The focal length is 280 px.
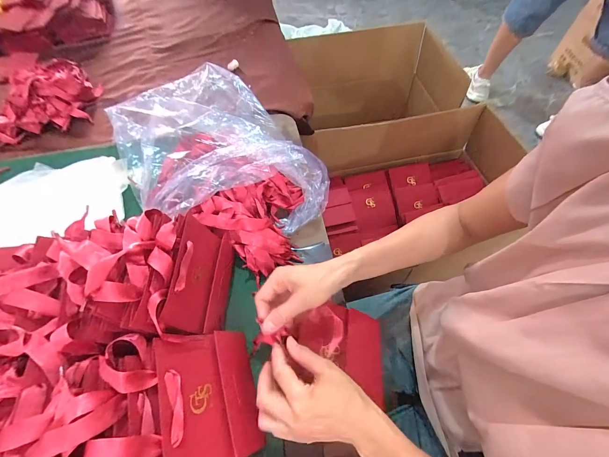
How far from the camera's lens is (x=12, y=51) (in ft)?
2.981

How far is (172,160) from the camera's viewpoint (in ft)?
1.556

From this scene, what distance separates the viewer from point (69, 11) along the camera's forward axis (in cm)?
87.3

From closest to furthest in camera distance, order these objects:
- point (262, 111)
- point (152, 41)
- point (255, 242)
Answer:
point (255, 242)
point (262, 111)
point (152, 41)

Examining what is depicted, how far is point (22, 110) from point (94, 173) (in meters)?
0.323

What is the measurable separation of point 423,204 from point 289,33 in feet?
4.456

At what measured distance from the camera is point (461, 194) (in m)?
0.836

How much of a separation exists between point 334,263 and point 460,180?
69.5cm

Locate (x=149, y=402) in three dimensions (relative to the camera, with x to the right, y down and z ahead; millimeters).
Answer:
(-155, 175, 278)

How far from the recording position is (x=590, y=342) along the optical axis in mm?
204

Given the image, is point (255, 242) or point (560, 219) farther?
point (255, 242)

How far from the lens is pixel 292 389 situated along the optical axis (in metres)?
0.294

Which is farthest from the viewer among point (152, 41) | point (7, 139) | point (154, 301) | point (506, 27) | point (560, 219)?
point (506, 27)

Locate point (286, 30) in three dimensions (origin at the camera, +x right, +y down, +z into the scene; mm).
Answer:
(-100, -1132, 1583)

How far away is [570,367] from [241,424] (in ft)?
1.067

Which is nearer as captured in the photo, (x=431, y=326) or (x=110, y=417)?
(x=110, y=417)

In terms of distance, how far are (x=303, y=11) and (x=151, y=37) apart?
5.069 ft

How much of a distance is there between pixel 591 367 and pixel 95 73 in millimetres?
1188

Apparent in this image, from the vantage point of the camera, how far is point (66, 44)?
36.46 inches

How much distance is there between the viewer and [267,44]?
35.72 inches

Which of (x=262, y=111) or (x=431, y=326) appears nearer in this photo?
(x=431, y=326)

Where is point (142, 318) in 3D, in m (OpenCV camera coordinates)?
(-0.176, 0.098, 0.302)

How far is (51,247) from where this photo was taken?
0.342 meters
